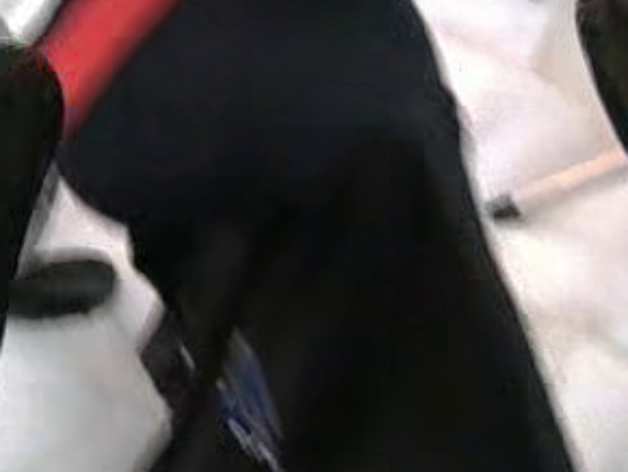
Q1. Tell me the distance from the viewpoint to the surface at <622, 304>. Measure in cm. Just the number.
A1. 97.0

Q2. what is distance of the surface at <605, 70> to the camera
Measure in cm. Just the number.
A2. 9.9

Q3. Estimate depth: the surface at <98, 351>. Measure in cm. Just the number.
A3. 89.4

